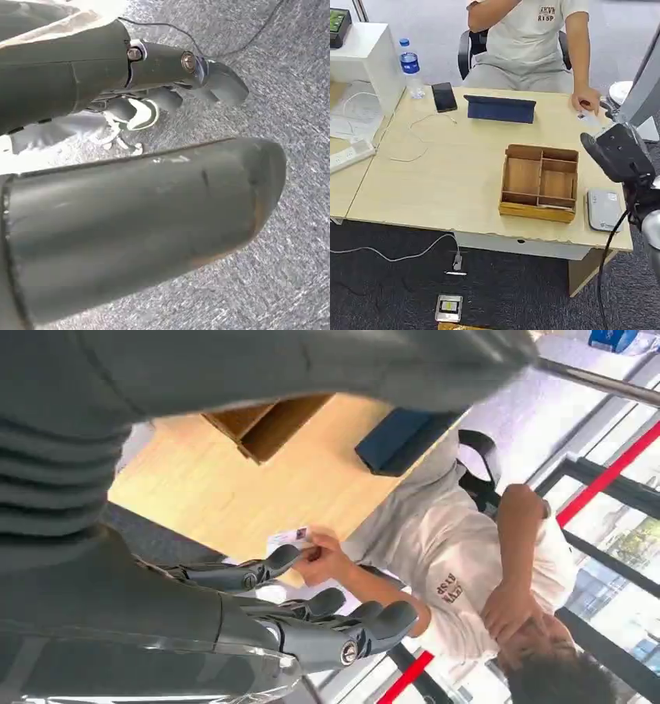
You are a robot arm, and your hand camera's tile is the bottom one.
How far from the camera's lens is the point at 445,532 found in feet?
2.93
